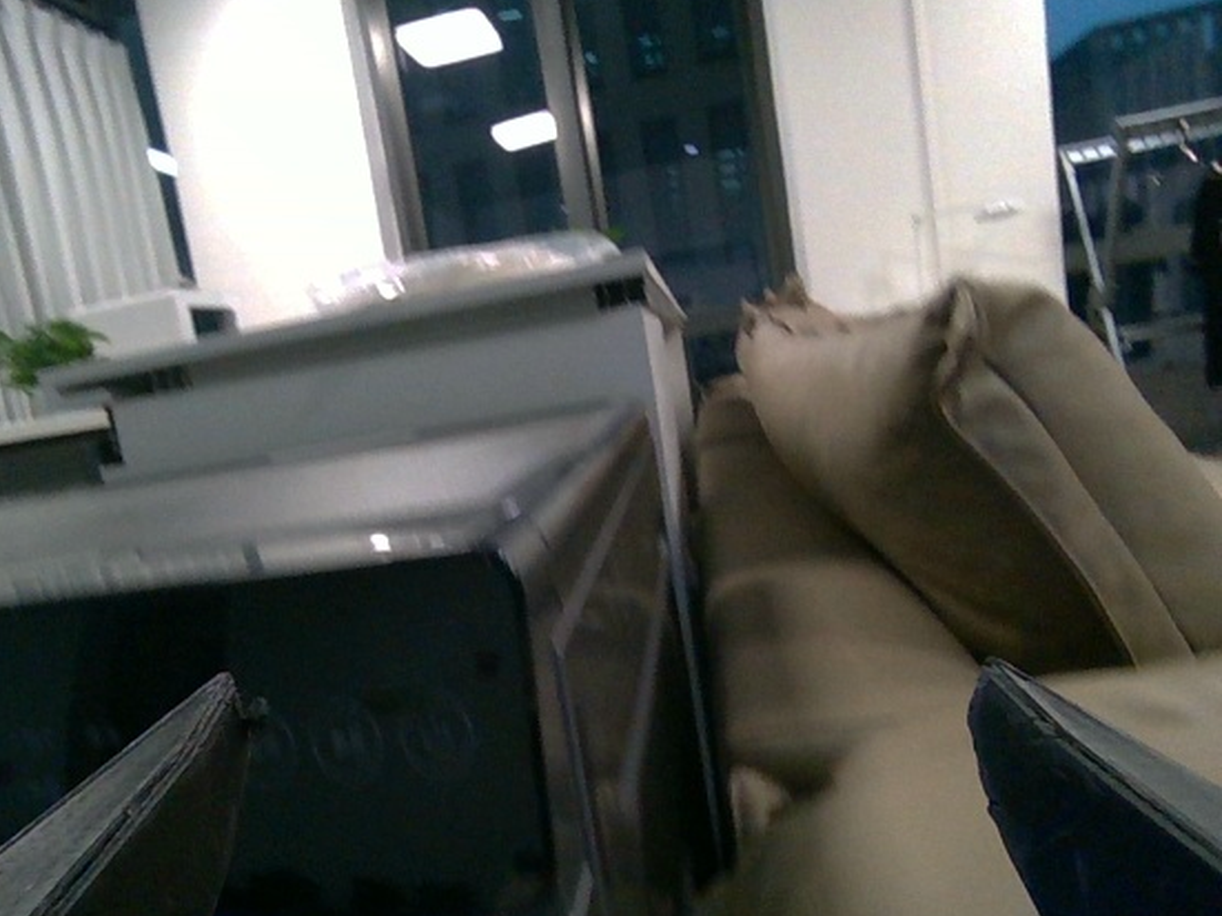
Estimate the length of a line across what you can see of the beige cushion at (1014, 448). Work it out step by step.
Physical size: about 17.5 cm
Opposite edges: (894, 569), (1111, 352)
Apparent size = sqrt((1111 - 894)^2 + (569 - 352)^2) = 307 px
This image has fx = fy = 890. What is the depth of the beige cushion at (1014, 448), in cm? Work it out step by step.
Distance from the camera = focal length * physical size / apparent size = 890 * 17.5 / 307 = 50.7 cm
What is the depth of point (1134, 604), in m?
0.459
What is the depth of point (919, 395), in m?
0.503
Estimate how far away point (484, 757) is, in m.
0.236
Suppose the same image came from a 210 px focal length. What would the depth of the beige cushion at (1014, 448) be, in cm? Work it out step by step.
Distance from the camera = focal length * physical size / apparent size = 210 * 17.5 / 307 = 12.0 cm
